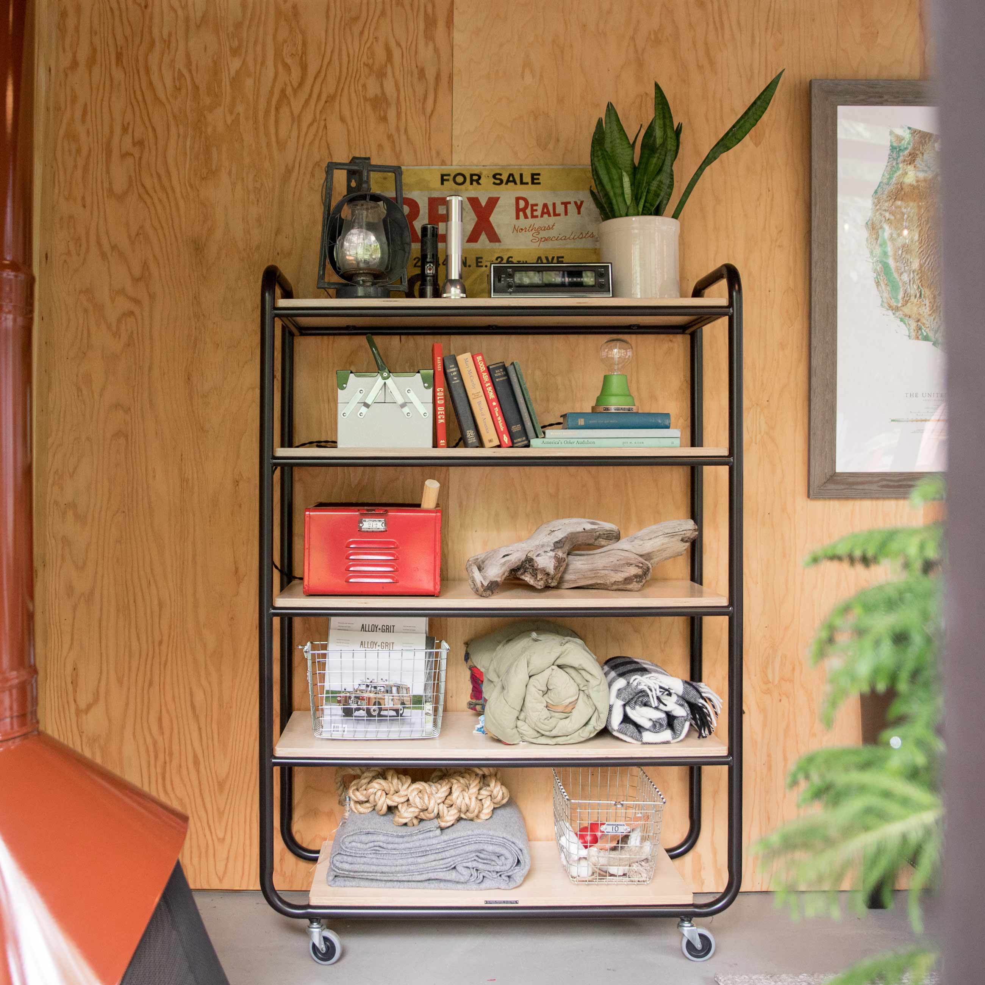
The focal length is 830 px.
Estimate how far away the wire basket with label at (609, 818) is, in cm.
206.4
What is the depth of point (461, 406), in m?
1.972
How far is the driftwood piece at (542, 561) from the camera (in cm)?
198.2
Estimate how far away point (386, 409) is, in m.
1.934
